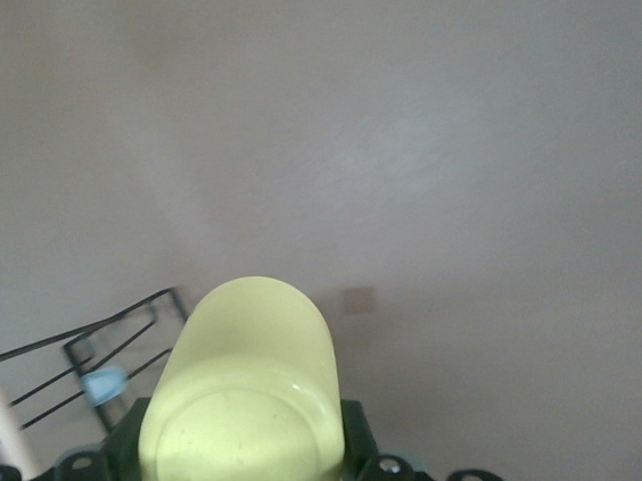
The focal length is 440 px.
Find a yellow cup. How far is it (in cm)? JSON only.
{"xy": [240, 440], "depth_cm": 11.4}
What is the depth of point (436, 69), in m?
0.370
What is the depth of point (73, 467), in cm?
11.0
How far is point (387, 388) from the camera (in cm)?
39.4
